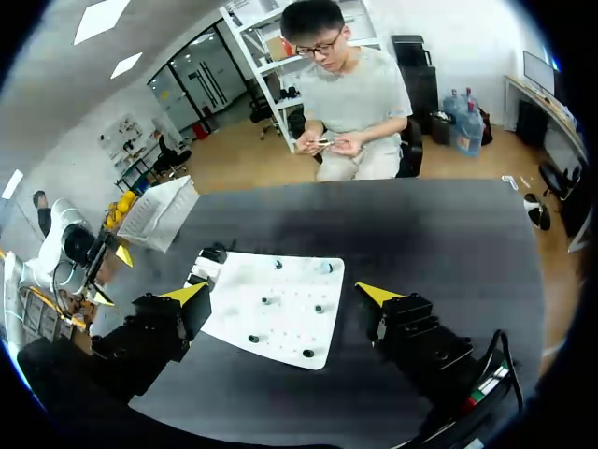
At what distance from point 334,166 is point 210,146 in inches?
136.92

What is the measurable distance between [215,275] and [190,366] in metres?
0.182

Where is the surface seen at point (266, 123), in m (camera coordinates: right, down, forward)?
(-0.371, -1.628, 3.138)

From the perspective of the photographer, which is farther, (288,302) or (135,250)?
(135,250)

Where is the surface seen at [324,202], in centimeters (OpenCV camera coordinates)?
(6.9, -3.0, 37.1)

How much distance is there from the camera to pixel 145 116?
10.875ft

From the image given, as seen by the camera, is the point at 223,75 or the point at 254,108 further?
the point at 223,75

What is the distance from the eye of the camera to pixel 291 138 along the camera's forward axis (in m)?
2.007

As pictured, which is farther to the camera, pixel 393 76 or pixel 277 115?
pixel 277 115

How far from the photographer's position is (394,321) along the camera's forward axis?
69 millimetres

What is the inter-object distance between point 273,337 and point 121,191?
436.9 cm

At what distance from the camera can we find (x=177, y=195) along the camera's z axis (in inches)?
19.83

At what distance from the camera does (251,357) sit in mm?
224

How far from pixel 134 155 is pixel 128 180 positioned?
66.3 centimetres

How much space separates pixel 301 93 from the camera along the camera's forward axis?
2.520ft

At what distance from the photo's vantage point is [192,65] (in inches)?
113.65

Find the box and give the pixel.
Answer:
(160,210)

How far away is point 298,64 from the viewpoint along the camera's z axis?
1.607m

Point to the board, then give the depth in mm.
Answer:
[281,313], 252 mm
